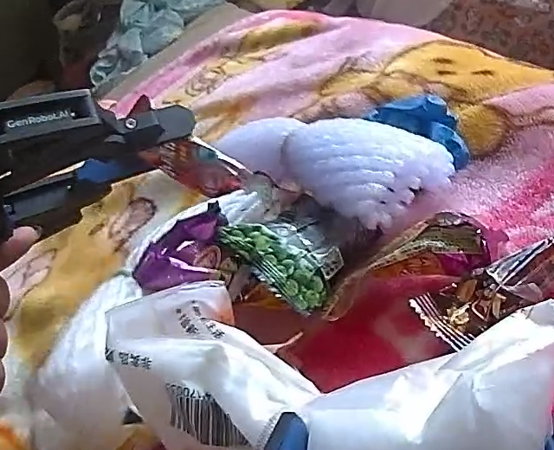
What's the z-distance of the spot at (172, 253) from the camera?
0.221 meters
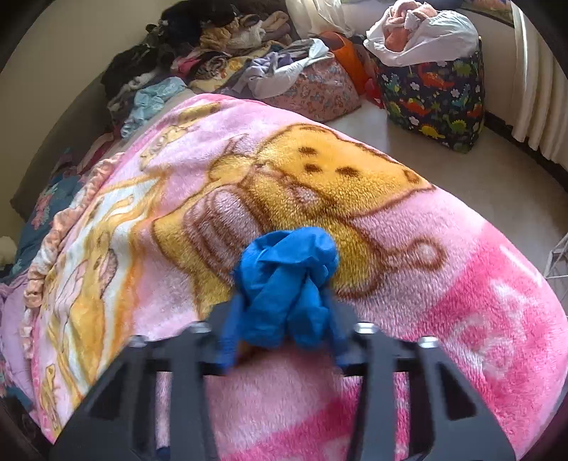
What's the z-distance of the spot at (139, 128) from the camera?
0.764 meters
